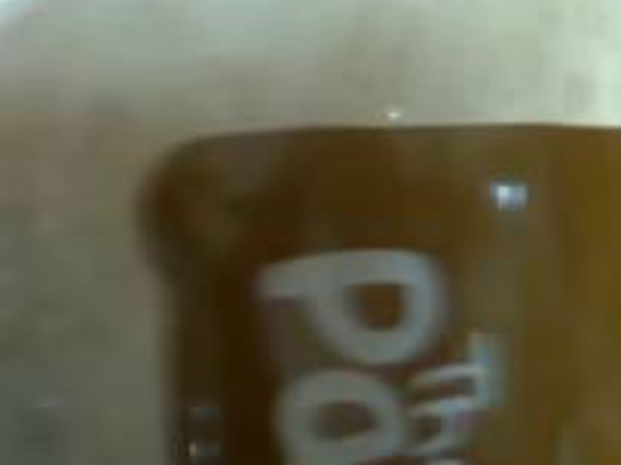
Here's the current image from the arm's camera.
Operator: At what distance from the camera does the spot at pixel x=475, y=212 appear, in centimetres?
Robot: about 8.1 cm
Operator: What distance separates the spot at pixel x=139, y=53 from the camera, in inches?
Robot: about 3.6 in
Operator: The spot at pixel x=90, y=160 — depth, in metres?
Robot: about 0.088 m
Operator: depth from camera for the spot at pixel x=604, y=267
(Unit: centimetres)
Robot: about 8.7 cm
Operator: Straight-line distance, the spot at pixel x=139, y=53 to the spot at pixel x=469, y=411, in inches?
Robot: about 1.7 in
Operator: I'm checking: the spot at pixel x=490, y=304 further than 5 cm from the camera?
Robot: yes
